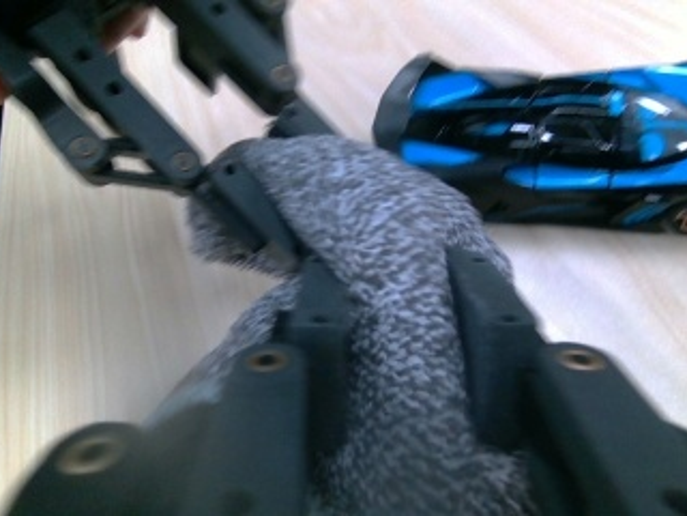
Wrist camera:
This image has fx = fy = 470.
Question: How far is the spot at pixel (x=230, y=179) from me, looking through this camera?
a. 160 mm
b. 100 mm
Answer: b

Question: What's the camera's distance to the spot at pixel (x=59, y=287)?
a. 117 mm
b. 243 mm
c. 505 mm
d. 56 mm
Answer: b

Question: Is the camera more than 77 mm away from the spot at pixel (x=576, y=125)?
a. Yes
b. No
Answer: a

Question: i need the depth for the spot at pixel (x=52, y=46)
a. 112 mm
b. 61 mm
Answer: a

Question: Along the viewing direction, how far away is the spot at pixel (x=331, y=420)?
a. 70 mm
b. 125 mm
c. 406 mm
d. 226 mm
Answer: a

